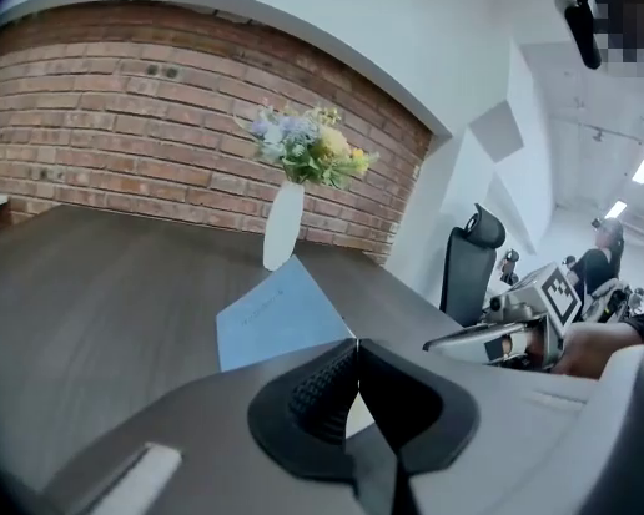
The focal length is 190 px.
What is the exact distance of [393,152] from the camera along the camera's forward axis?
724 mm

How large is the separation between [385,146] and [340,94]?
11.18 inches

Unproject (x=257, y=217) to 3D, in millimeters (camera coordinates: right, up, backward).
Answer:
(-226, 138, -646)

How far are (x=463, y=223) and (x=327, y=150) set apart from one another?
867mm

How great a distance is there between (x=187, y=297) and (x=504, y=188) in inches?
73.33

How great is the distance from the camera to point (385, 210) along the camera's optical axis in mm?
840

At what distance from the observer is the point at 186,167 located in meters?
0.496

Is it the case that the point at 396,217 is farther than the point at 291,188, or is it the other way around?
the point at 396,217

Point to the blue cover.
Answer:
[273,316]

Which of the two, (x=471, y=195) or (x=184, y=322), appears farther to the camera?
(x=471, y=195)

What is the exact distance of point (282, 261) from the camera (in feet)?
1.499

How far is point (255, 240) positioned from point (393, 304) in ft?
1.519

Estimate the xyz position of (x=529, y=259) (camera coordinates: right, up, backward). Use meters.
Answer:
(3.845, -0.072, -2.252)

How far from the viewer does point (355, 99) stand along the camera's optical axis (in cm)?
56.9

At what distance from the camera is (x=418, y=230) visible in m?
0.810

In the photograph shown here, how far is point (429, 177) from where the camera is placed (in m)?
0.765

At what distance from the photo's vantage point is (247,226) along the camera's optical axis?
2.116 ft

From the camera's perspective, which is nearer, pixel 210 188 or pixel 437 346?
pixel 437 346
